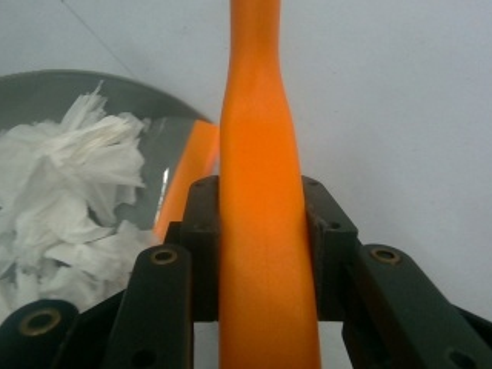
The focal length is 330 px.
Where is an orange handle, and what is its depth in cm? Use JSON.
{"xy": [268, 314], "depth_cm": 7.3}
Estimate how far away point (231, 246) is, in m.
0.08
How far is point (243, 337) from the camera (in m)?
0.07
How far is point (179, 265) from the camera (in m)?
0.07
